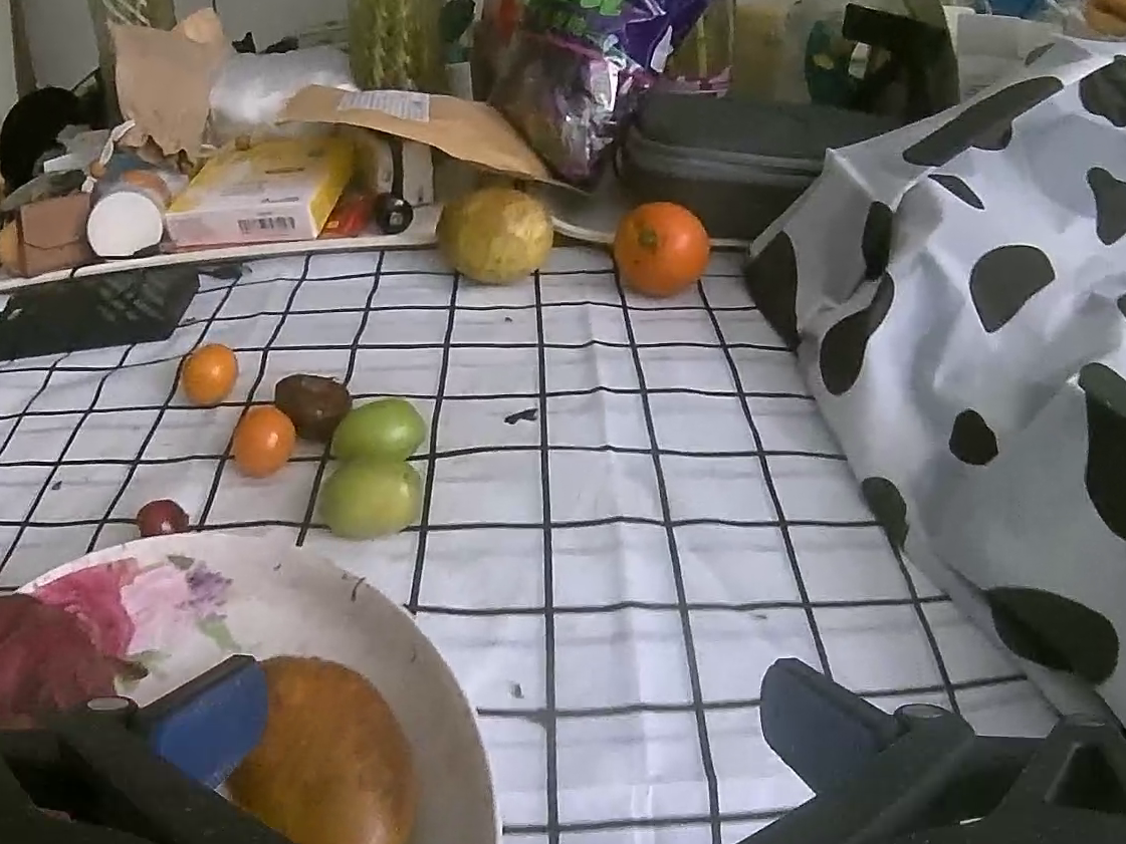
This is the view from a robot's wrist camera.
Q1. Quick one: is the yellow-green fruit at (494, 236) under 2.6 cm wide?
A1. No.

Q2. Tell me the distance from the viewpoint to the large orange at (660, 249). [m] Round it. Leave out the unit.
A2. 0.37

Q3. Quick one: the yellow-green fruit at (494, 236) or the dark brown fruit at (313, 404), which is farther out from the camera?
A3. yellow-green fruit

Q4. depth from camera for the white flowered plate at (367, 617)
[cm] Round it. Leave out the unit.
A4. 22

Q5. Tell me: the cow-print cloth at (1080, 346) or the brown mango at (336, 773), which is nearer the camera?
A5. brown mango

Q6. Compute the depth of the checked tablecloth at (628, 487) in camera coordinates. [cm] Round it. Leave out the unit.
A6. 29

